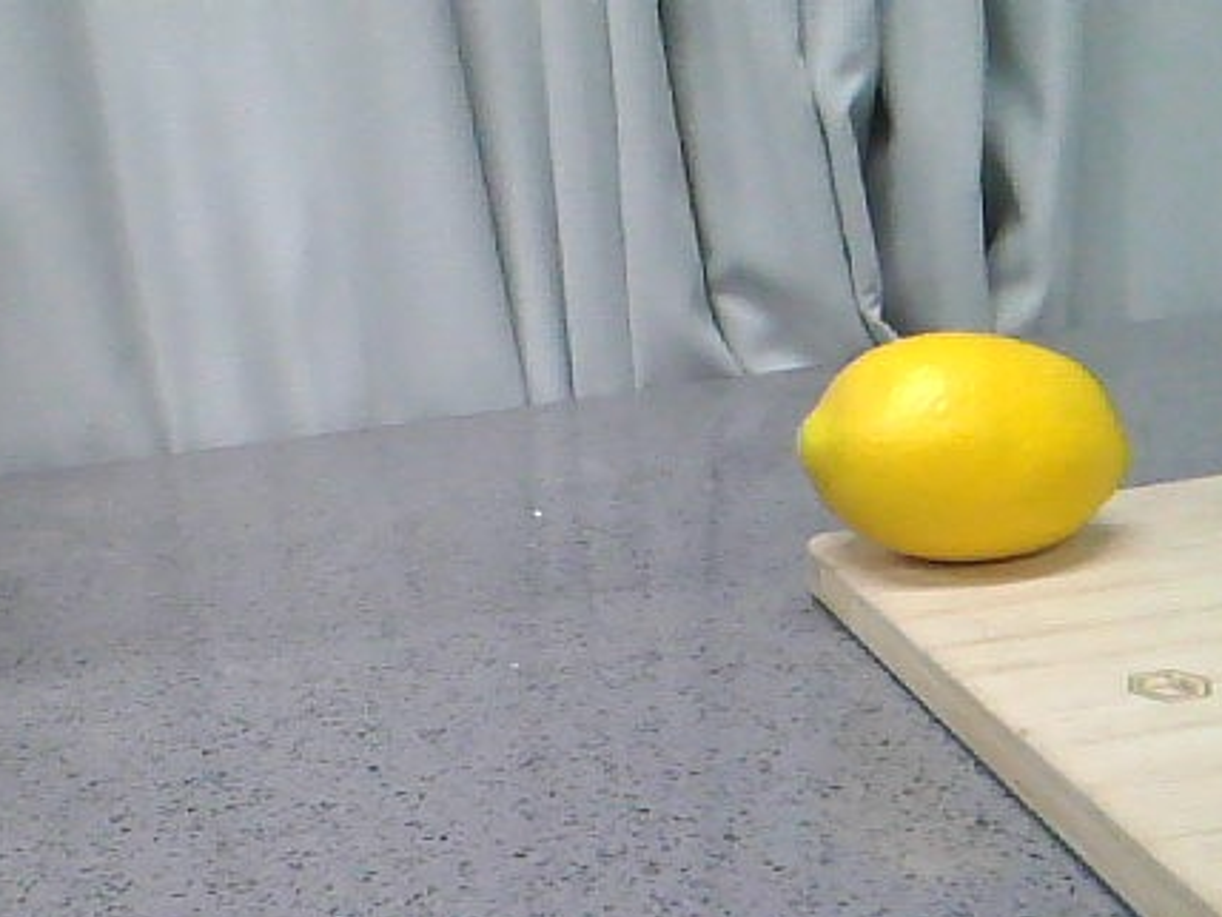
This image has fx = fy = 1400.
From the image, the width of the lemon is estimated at 0.061 m.
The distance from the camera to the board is 0.331 m.
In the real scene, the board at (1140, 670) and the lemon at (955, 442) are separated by 0.075 m, point to point.
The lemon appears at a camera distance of 0.369 m.
